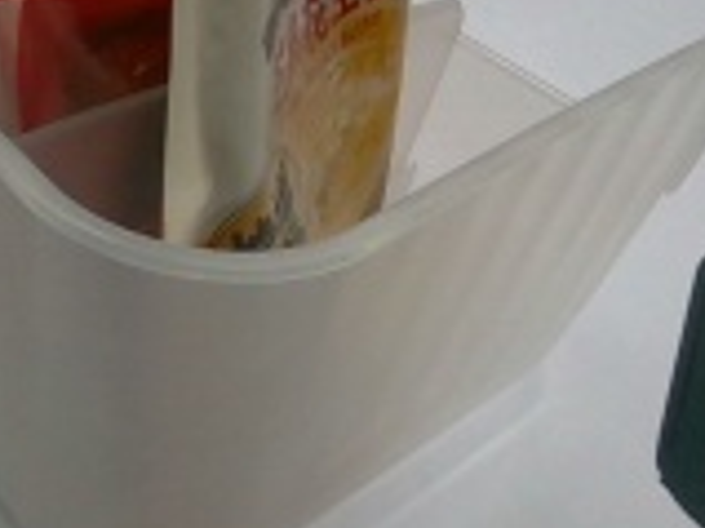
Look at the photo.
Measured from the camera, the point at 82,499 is 13.3 centimetres away.
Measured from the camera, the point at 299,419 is 12.7 centimetres away.
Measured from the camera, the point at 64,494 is 13.4 centimetres away.
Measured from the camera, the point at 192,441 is 11.6 centimetres away.
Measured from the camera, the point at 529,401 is 21.9 centimetres away.
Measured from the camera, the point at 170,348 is 10.1 centimetres away.
